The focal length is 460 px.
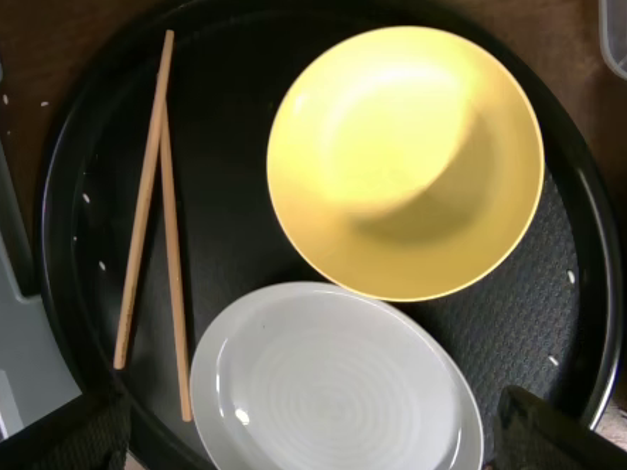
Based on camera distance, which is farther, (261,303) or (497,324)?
(261,303)

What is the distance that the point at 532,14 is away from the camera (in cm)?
21.5

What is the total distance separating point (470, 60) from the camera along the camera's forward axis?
191 mm

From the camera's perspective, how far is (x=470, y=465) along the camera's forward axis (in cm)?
26.9

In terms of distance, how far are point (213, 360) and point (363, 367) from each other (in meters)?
0.10

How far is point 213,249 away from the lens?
0.966 feet

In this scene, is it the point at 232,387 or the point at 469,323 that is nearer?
the point at 469,323

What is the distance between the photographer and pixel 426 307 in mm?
260

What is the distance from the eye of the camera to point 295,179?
0.763 feet

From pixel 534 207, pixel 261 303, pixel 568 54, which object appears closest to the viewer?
pixel 534 207

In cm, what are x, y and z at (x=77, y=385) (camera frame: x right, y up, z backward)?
(-18.0, -11.5, -34.5)

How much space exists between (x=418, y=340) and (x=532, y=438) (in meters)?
0.19

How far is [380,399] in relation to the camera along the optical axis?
0.28 metres

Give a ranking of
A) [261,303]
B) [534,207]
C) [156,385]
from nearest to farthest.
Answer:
[534,207]
[261,303]
[156,385]

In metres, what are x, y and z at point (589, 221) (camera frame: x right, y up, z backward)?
(0.130, 0.006, -0.216)

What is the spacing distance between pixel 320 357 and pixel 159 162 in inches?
6.25

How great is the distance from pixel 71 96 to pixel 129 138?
4.0 cm

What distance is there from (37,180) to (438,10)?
0.27 metres

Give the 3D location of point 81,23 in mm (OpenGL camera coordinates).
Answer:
(-146, 133, -287)

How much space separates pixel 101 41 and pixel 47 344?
0.22m

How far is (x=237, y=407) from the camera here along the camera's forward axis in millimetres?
315

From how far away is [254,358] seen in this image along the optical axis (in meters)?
0.30

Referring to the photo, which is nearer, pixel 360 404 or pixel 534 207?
pixel 534 207
